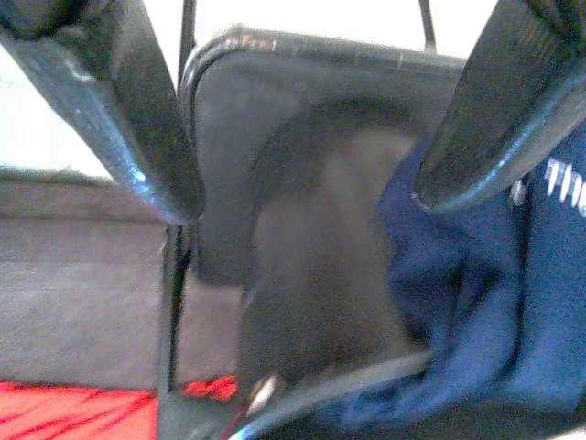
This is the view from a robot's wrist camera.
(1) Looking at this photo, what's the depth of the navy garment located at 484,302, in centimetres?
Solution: 13.6 cm
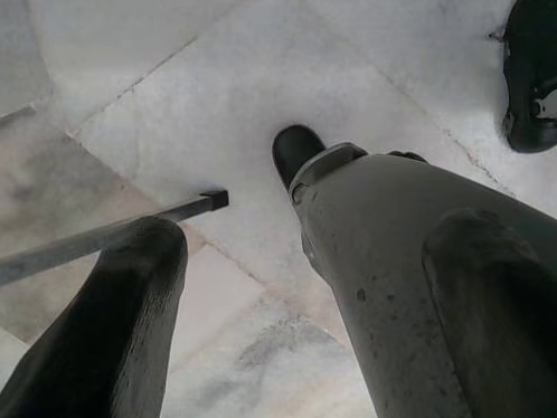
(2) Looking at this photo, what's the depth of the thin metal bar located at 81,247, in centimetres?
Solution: 40.5 cm
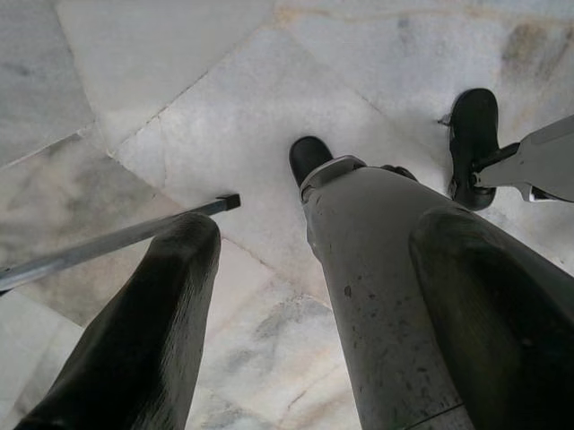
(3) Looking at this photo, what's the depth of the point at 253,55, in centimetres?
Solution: 52.5 cm
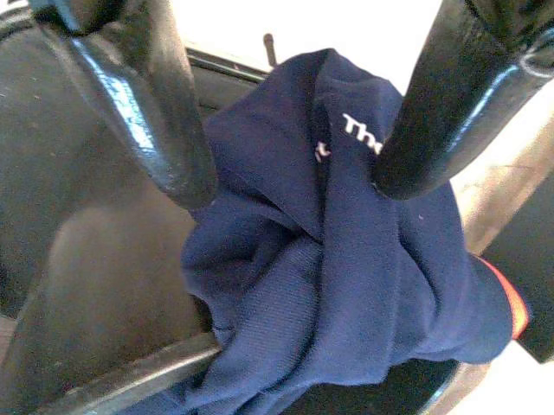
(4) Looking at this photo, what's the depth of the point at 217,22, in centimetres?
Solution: 65.1 cm
